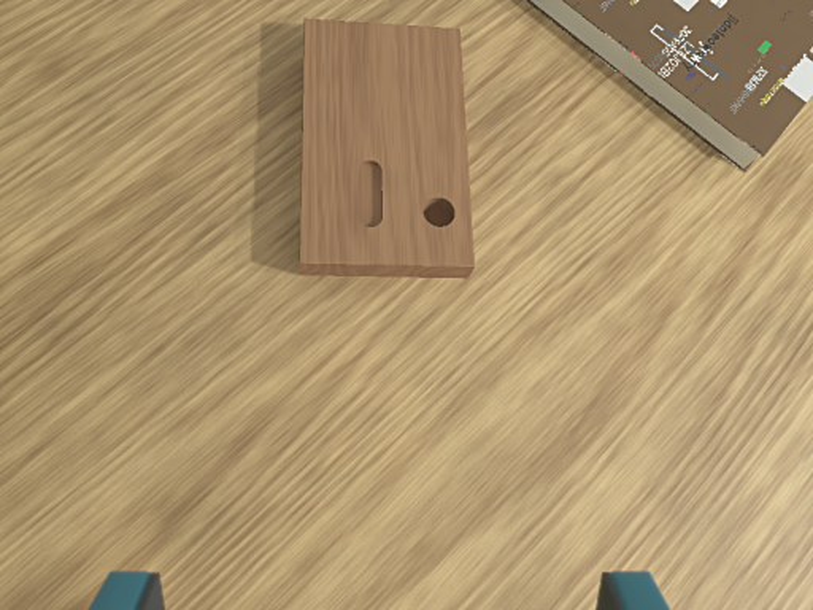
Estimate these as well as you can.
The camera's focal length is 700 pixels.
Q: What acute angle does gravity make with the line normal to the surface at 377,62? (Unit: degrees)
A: 0
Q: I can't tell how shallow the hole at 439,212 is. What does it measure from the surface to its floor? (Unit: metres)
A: 0.012
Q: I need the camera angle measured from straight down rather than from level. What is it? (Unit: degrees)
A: 20
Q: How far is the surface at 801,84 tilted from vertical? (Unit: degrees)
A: 90
